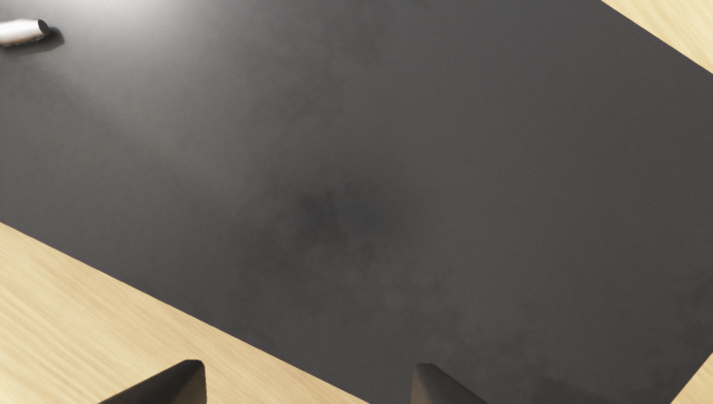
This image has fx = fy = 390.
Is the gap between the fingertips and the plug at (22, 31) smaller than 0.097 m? No.
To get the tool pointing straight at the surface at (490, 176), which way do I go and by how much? 0.077 m right, then 0.050 m up.
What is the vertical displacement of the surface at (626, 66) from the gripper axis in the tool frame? 0.098 m up.
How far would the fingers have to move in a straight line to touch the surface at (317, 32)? 0.137 m.
